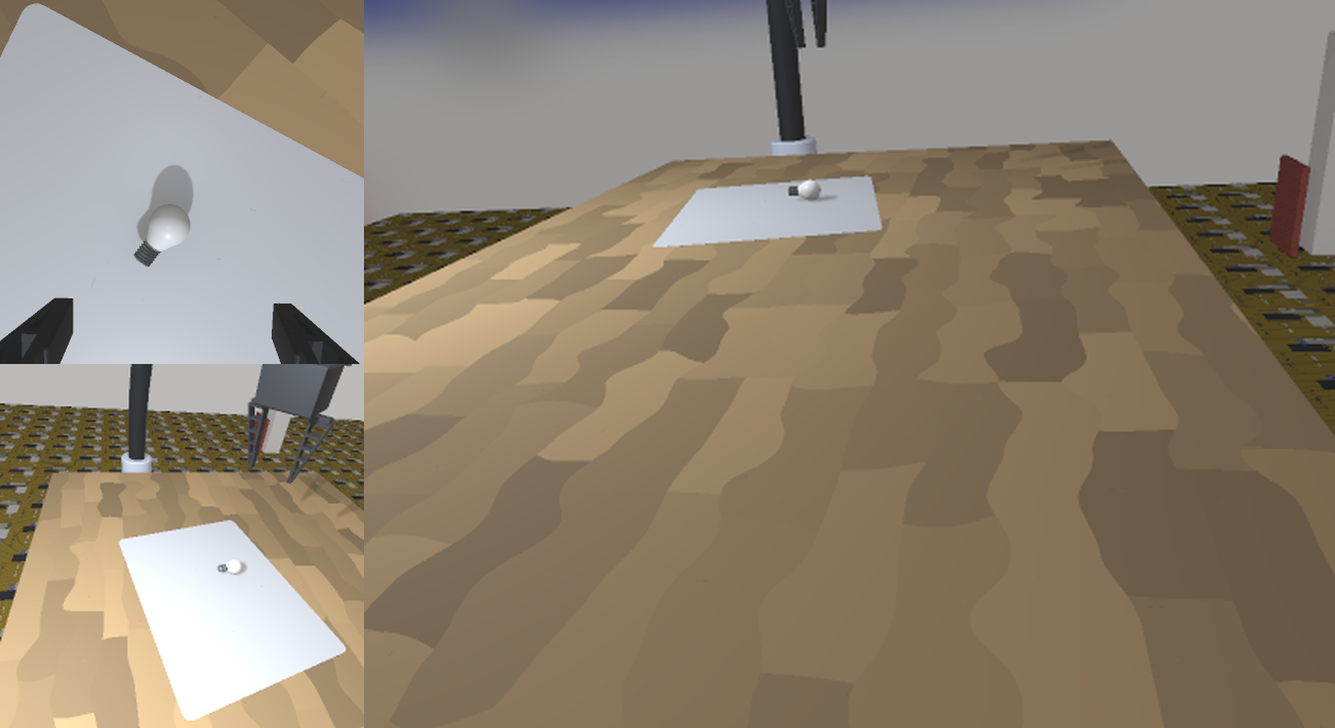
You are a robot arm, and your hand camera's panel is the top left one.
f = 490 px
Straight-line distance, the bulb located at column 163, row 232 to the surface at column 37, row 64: 0.141 meters.
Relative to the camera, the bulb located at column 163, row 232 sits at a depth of 0.315 meters.
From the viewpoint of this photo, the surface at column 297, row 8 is 0.322 meters away.
